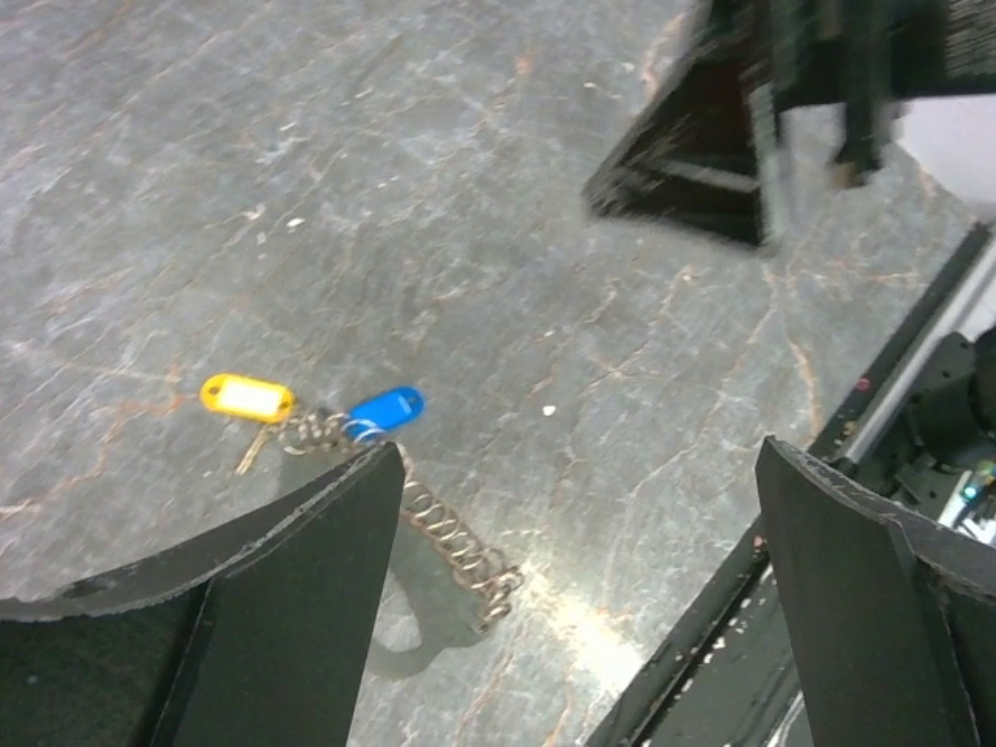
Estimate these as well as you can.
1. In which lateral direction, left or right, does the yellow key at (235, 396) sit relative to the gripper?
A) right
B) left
B
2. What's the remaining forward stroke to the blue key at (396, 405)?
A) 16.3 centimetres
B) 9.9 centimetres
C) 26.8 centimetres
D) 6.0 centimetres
A
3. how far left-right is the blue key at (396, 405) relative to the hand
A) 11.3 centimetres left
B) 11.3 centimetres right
A
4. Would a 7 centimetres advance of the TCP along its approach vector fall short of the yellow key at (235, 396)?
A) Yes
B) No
A
